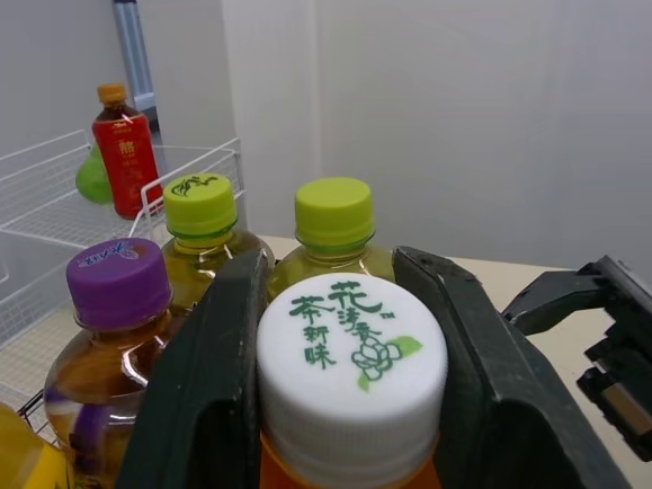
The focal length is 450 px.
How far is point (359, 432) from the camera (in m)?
0.061
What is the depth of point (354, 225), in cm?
15.1
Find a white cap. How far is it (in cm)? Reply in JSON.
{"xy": [350, 363], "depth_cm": 6.6}
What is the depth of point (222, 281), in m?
0.079
